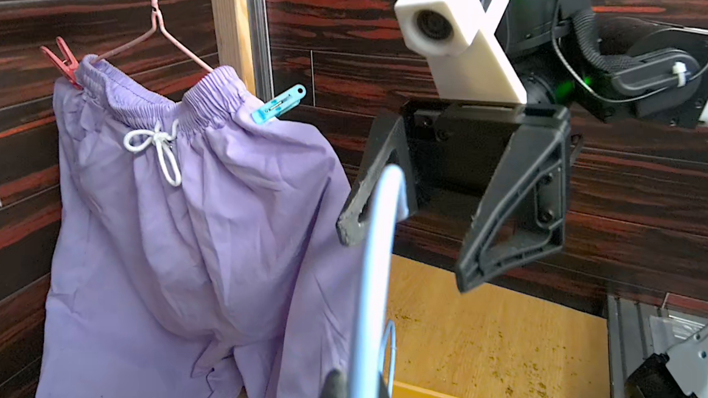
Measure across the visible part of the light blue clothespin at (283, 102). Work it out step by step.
Actual size ≈ 5.9 cm
Edges: (254, 122), (305, 88)
Size in the image = sqrt((305 - 254)^2 + (122 - 88)^2) = 61 px
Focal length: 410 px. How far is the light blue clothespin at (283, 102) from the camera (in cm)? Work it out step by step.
Depth = focal length * actual size / size in the image = 410 * 5.9 / 61 = 39.7 cm
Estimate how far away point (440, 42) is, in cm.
21.0
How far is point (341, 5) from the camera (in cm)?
75.0
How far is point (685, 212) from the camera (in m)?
0.607
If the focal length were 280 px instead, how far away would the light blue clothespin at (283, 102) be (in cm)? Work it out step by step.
Depth = focal length * actual size / size in the image = 280 * 5.9 / 61 = 27.1 cm
